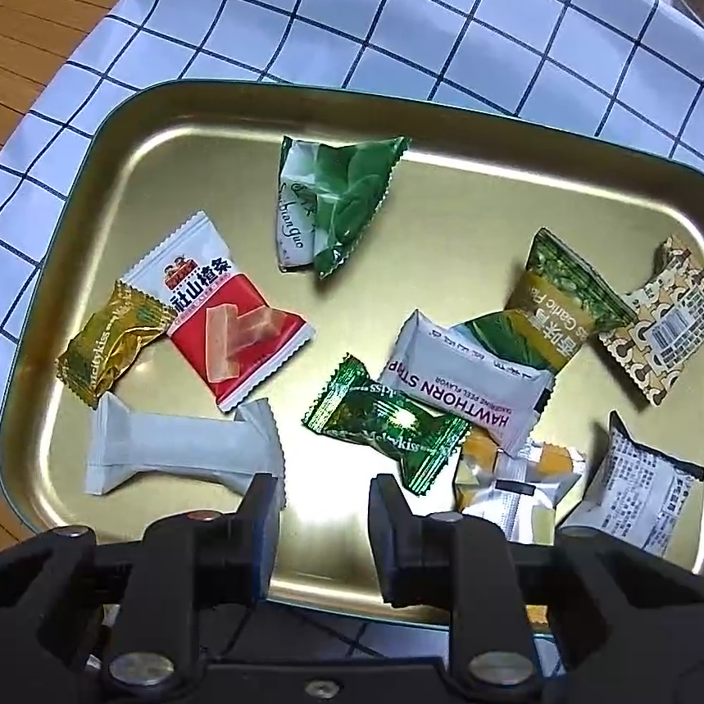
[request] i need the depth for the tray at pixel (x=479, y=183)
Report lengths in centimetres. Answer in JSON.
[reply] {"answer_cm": 27}
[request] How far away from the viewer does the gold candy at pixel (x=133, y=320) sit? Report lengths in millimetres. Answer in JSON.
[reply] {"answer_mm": 248}
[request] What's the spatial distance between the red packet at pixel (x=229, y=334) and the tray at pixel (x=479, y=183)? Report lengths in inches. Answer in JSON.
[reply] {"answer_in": 5}
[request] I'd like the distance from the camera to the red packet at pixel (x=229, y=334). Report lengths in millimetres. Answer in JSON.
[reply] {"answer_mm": 245}
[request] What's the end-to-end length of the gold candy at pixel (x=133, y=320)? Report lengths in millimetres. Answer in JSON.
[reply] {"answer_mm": 52}
